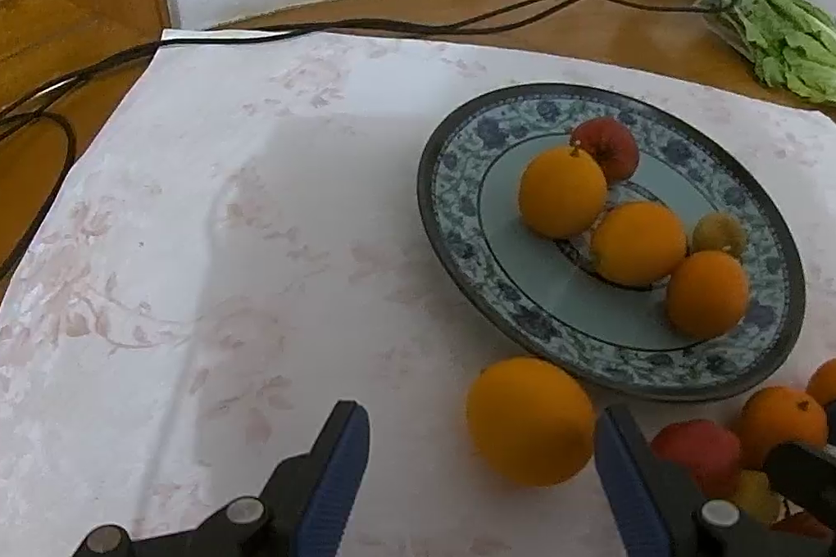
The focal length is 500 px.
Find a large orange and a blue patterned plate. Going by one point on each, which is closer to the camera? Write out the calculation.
Large orange: at (529, 414), depth ≈ 12.7 cm
Blue patterned plate: at (538, 288), depth ≈ 18.0 cm
Depths: 12.7 < 18.0
Answer: large orange
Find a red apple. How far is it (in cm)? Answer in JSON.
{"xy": [602, 137], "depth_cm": 20.0}
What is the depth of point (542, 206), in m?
0.178
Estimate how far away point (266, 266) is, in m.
0.173
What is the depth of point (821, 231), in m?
0.246
